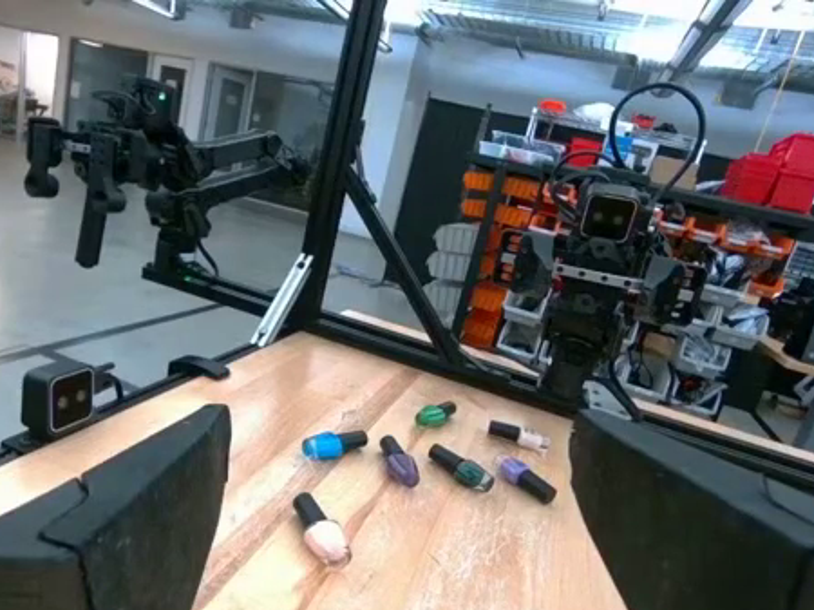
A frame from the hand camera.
Question: Is the dark cap at column 445, row 458 still farther away than 0.5 meters along the line the tool tip is pointing? Write 1 for yes and 0 for no.
Answer: 0

Question: L/R offset to the blue bottle at column 324, row 446 from the tips?
Answer: Close to 0.023 meters to the left.

Question: Approach-axis distance from fingertips to the blue bottle at column 324, row 446, please.
Answer: Around 0.331 meters forward.

Question: What's the left-right and up-down distance between where the gripper is pointing and the dark cap at column 445, row 458?
Answer: Approximately 0.086 meters to the right and 0.240 meters down.

Question: To center the gripper's aim on the blue bottle at column 324, row 446, which vertical direction in the camera picture?
Answer: Shift down, then it points at the blue bottle at column 324, row 446.

